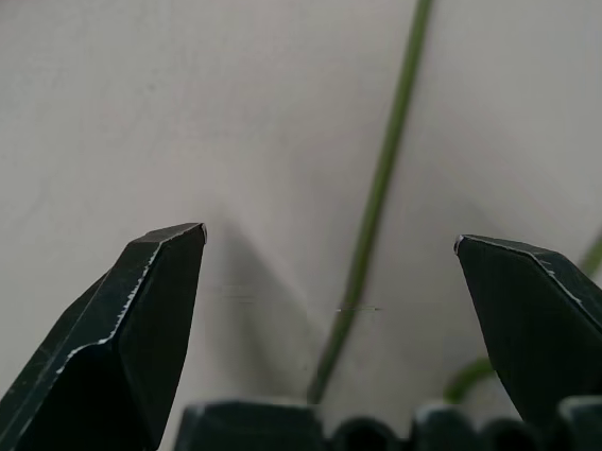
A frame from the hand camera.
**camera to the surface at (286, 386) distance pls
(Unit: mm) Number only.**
108

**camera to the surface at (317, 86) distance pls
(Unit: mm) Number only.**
128

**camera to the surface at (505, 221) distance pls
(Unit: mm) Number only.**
114

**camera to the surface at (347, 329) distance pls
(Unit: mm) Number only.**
110

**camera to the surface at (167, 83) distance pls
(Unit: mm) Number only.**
135

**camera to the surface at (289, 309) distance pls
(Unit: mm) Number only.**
112

